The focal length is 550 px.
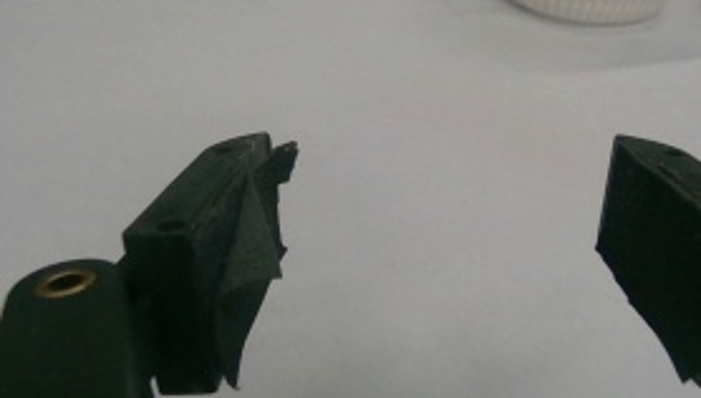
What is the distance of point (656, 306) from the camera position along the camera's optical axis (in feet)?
0.285

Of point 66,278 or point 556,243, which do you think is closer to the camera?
point 66,278

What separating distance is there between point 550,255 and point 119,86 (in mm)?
193

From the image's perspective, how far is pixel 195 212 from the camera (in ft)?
0.267

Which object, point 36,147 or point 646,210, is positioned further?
point 36,147

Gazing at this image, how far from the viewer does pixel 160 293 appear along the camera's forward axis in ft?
0.261

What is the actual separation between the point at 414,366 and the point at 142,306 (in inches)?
3.72

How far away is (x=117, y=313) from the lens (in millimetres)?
70

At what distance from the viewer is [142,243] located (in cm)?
7.7

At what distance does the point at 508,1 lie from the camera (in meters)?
0.350

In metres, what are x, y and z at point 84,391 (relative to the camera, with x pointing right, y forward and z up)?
(-0.027, 0.060, -0.020)

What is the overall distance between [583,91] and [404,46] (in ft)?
0.318

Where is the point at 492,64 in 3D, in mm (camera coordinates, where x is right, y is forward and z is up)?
(76, 285, 72)

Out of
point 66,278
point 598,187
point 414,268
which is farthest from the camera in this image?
point 598,187

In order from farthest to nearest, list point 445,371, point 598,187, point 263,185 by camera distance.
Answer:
point 598,187 → point 445,371 → point 263,185

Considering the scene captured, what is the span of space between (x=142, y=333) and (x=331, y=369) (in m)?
0.084

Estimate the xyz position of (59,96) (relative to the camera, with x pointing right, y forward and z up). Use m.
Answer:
(-0.119, 0.241, 0.042)

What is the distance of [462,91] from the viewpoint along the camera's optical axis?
263 millimetres

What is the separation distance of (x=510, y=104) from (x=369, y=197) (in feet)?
0.322

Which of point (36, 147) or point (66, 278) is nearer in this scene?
point (66, 278)

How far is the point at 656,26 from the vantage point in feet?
1.112

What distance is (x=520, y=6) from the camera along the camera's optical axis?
0.344 meters

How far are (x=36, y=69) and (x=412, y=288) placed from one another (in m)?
0.196
